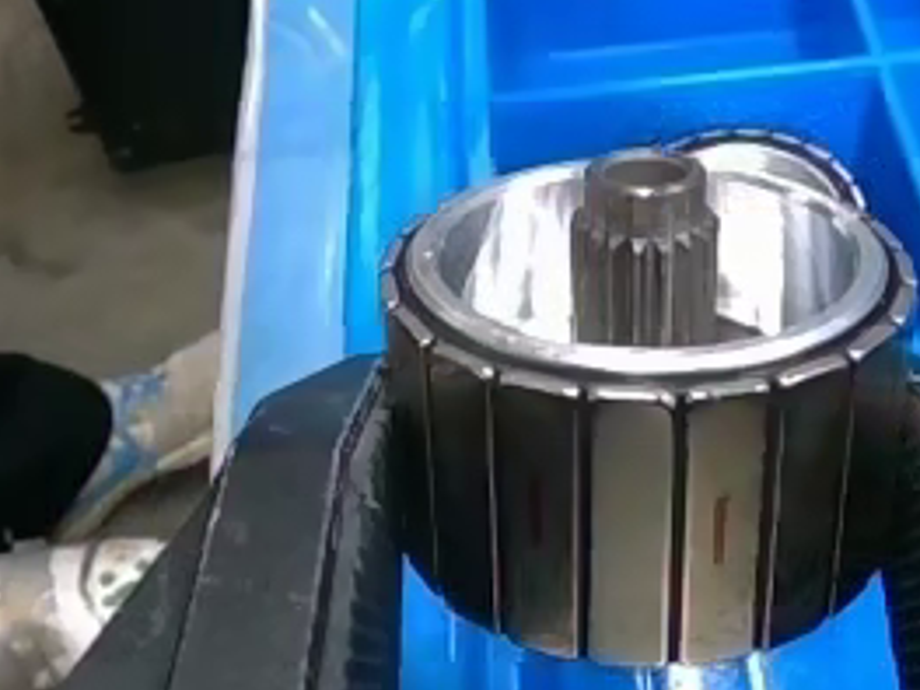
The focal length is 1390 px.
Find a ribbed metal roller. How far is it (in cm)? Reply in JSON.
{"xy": [652, 362], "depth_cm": 8.1}
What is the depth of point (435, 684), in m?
0.117
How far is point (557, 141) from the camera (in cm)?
18.5
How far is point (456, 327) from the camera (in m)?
0.085
